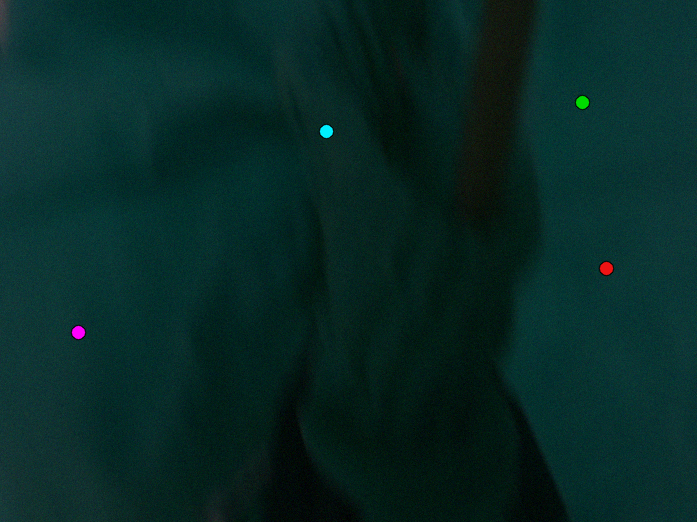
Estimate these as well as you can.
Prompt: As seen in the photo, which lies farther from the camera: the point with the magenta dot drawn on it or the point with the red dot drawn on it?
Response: The point with the red dot drawn on it.

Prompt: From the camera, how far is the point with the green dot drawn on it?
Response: 12.4 centimeters.

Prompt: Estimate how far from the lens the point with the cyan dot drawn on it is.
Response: 6.4 centimeters.

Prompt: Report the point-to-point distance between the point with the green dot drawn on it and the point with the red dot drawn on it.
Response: 4.4 centimeters.

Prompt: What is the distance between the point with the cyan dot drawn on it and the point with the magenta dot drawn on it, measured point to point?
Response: 7.5 centimeters.

